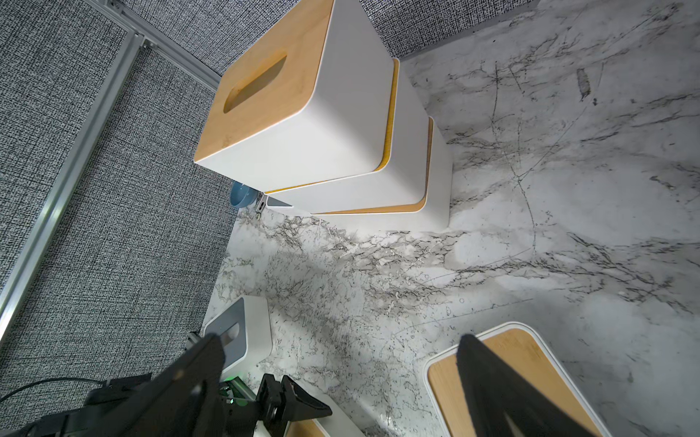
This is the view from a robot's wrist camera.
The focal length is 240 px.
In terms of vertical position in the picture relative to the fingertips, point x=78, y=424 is further down.
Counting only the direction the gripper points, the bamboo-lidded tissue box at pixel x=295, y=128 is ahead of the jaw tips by 127 mm.
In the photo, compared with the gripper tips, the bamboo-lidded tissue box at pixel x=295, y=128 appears higher.
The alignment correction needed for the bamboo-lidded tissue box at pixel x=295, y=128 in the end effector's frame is 36 mm to the left and 58 mm up.
